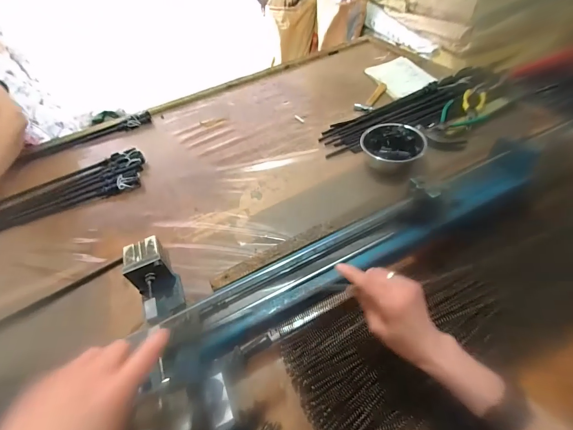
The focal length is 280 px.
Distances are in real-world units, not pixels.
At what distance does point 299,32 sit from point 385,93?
4.957ft

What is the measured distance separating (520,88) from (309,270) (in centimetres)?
77.0

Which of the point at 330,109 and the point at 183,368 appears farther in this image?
the point at 330,109

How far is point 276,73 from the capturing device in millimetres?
1072

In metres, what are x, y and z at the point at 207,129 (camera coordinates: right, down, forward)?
(-0.249, -0.268, 0.884)

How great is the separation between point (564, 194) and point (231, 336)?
2.252 feet

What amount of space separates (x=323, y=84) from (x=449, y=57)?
0.890m

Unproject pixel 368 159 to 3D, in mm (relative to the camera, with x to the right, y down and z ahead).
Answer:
(204, -139, 703)

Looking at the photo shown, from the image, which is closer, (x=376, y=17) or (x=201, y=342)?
(x=201, y=342)

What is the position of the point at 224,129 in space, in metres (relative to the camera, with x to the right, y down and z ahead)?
(-0.196, -0.269, 0.888)

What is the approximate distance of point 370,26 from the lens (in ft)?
6.034

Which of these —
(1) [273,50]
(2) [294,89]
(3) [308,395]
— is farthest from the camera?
(1) [273,50]

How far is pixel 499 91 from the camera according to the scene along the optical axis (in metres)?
0.760

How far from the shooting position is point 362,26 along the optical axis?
1.823 m

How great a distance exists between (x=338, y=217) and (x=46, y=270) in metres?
0.670

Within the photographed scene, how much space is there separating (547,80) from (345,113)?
1.999ft

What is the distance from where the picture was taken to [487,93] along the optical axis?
0.770 meters

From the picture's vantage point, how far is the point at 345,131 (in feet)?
2.585

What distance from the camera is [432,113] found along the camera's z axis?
0.769m

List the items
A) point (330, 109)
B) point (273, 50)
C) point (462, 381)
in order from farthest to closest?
point (273, 50) > point (330, 109) > point (462, 381)

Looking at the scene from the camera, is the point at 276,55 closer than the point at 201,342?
No

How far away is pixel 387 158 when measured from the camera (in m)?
0.633

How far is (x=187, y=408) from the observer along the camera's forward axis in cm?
34.1
